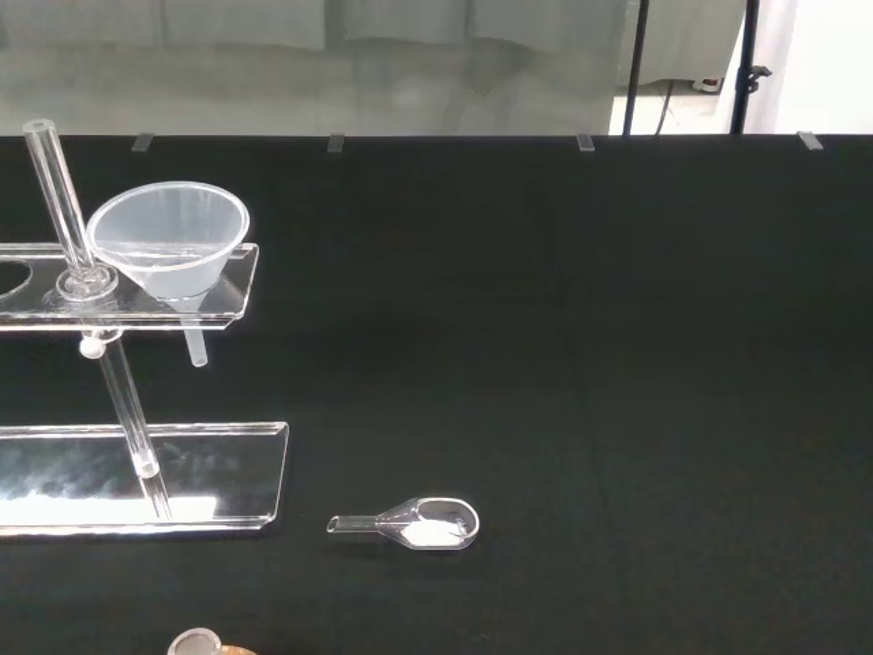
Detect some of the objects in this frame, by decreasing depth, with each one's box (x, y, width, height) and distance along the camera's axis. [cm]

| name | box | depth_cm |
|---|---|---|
| black metal pole | [730, 0, 30, 135] | 130.9 |
| clear acrylic funnel stand | [0, 120, 289, 418] | 63.2 |
| clear glass flask | [326, 498, 154, 52] | 59.2 |
| white plastic funnel | [86, 181, 164, 185] | 52.2 |

